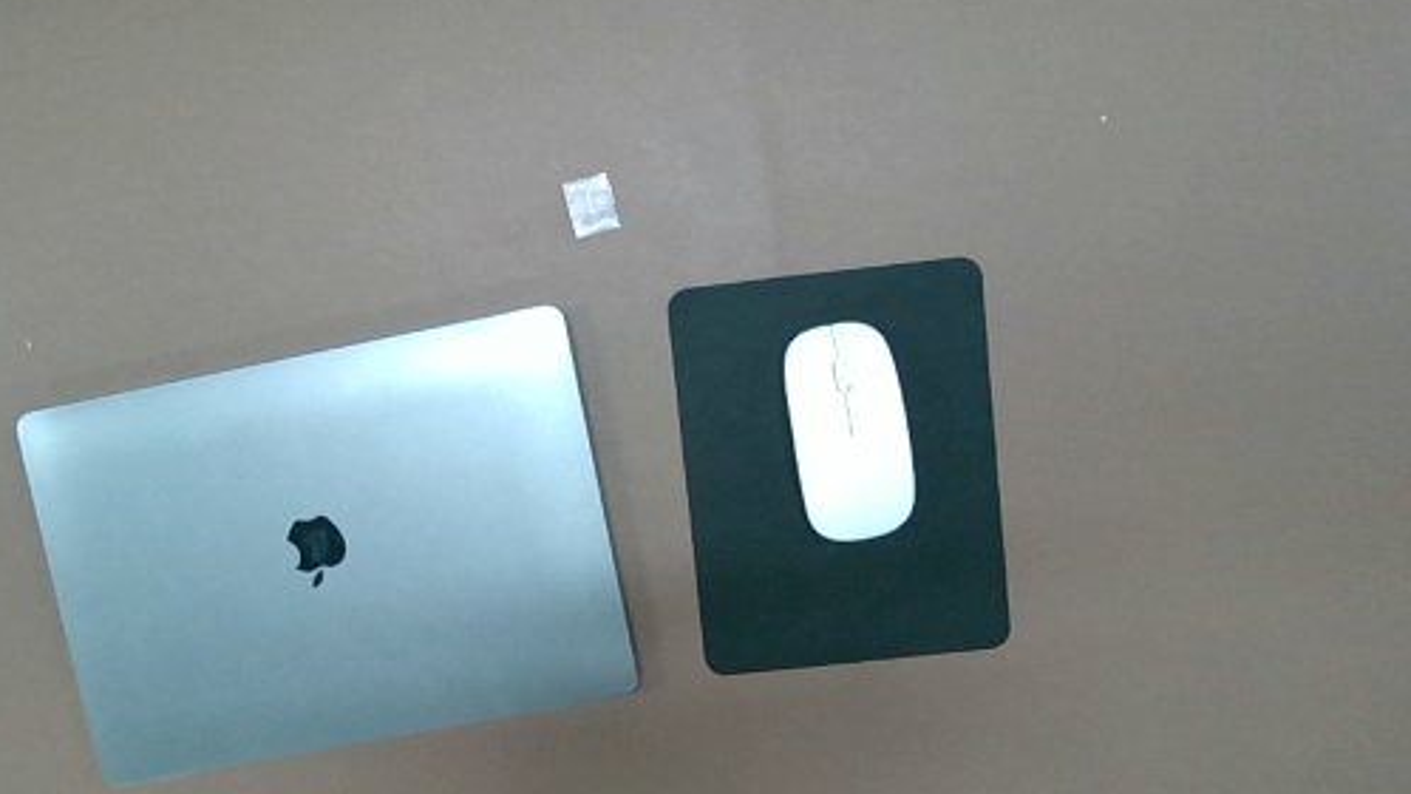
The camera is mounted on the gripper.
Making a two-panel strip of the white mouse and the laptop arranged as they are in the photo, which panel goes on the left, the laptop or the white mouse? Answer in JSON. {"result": "the laptop"}
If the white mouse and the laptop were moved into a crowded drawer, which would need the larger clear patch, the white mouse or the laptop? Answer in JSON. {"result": "the laptop"}
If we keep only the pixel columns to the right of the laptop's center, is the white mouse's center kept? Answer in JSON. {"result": "yes"}
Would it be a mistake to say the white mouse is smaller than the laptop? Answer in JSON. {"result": "no"}
